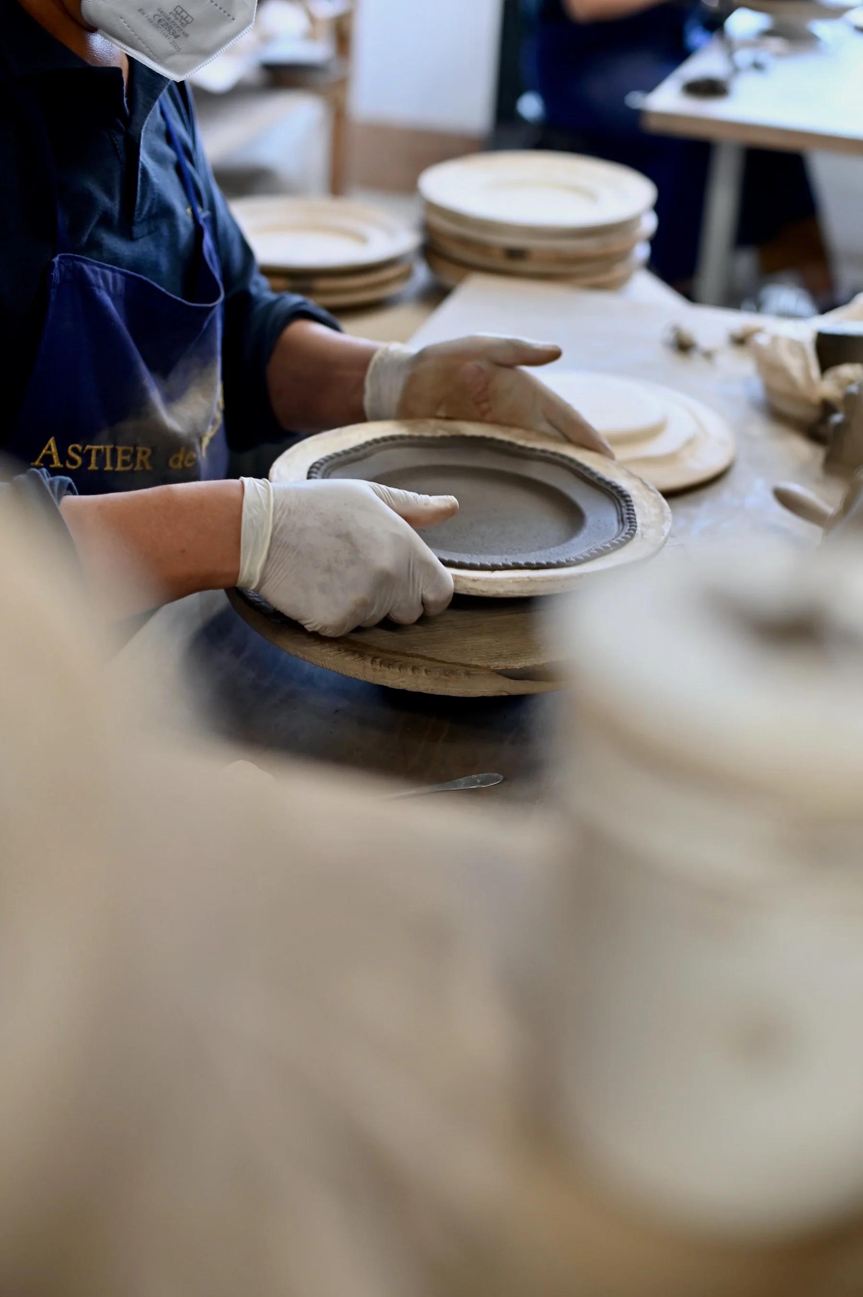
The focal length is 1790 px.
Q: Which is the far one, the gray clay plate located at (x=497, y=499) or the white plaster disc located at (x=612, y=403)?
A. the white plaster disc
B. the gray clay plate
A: A
